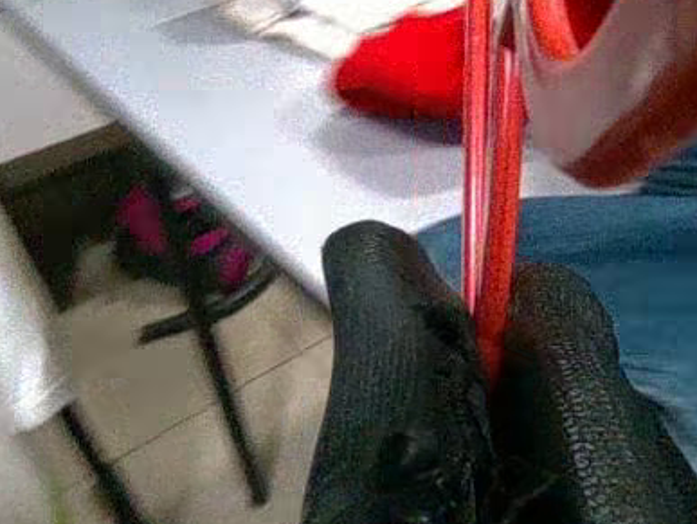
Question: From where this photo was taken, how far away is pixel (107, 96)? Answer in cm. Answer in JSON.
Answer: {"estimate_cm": 43.6}

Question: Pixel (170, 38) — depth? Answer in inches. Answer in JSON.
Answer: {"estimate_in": 19.1}

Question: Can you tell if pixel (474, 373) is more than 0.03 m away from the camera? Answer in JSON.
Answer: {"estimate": true}

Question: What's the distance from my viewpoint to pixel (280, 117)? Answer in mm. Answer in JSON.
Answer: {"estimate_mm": 385}

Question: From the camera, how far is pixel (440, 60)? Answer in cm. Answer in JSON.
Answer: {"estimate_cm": 32.1}

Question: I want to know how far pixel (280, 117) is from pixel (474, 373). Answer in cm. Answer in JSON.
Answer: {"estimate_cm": 33.3}

